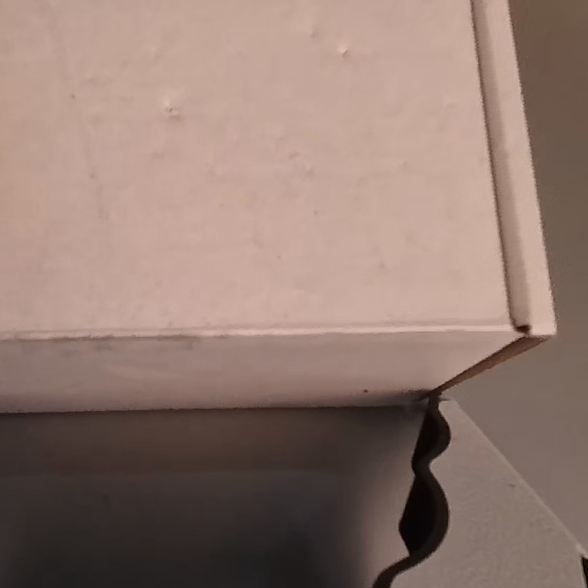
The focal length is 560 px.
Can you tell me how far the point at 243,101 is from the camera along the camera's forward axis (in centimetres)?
11.3

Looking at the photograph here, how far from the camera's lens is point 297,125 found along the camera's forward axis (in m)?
0.113

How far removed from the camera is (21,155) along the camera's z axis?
0.327 ft

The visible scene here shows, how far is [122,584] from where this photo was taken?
0.121 metres

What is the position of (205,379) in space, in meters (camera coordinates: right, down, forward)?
(-0.019, 0.018, 0.115)

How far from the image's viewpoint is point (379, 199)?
110 millimetres

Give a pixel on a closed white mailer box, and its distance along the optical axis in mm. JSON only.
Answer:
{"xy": [77, 110], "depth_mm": 105}

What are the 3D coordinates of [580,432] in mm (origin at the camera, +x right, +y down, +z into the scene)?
(71, 38, 162)

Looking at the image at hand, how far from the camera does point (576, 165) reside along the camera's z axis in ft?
0.629

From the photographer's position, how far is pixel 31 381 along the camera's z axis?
0.105 metres

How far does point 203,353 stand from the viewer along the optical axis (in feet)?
0.333
